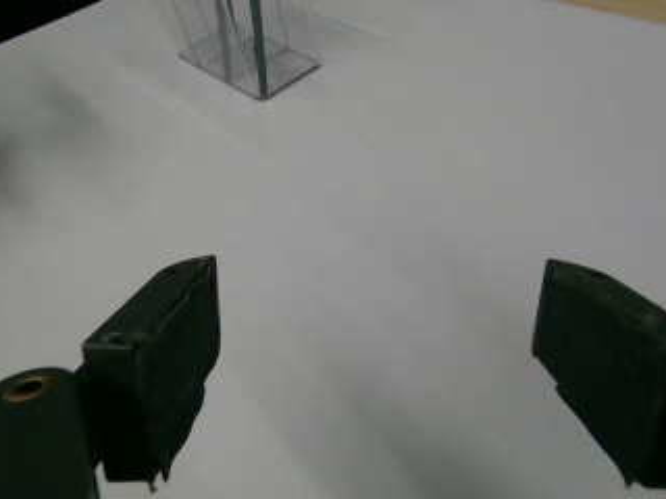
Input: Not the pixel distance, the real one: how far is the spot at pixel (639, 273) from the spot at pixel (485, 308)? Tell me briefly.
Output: Around 6.7 cm.
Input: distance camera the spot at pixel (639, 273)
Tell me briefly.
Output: Somewhere near 19.0 cm.
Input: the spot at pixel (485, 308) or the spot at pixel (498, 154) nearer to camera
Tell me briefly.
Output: Should be the spot at pixel (485, 308).
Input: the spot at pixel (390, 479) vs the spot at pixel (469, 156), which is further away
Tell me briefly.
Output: Probably the spot at pixel (469, 156).
